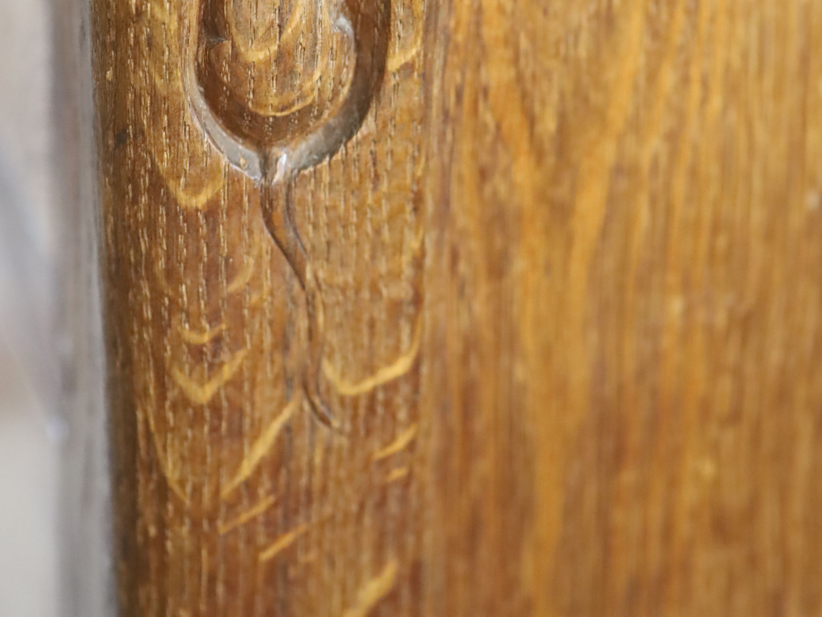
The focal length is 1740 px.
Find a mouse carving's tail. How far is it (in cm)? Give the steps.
Location: (303, 274)
Opposite edges: (276, 160), (327, 424)
Size in pixels = sqrt((327 - 276)^2 + (424 - 160)^2) = 269 px
True size ≈ 4.2 cm
Depth = focal length * true size / size in pixels = 1740 * 4.2 / 269 = 27.2 cm
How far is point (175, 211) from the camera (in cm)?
26.5
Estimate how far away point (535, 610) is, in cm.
32.5
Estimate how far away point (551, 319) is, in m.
0.310
